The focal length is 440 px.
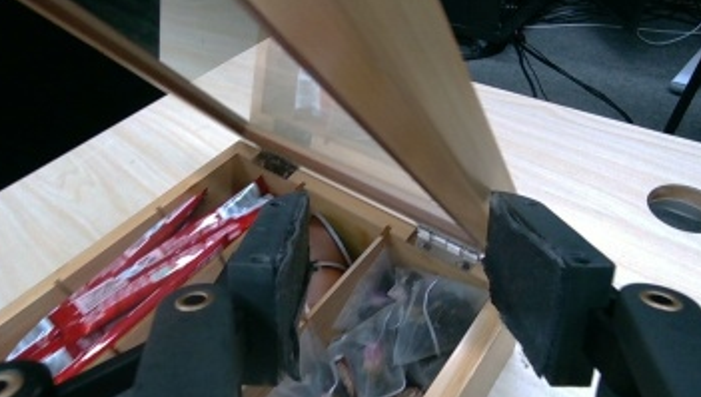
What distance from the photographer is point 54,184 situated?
0.46m

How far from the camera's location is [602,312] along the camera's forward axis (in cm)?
6.8

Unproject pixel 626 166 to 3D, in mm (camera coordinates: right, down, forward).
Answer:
(230, -27, 354)

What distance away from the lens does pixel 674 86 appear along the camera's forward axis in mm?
1367

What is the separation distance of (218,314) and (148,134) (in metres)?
0.49

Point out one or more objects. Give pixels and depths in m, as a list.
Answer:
- hinge [434, 244]: 0.236 m

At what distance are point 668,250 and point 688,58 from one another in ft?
5.35

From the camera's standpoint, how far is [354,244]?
0.28 metres

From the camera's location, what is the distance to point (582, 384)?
0.240 feet

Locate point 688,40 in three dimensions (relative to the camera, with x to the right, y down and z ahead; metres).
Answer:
(1.257, -0.588, 1.568)

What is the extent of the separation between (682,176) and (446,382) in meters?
0.29

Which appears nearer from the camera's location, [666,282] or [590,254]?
[590,254]

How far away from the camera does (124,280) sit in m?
0.24

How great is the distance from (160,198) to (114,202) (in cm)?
15.7

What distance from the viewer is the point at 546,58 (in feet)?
5.33

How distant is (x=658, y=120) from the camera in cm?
129.7

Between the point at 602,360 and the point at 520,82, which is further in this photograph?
the point at 520,82

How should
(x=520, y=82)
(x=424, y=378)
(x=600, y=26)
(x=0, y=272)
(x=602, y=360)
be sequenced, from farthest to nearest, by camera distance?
(x=600, y=26), (x=520, y=82), (x=0, y=272), (x=424, y=378), (x=602, y=360)
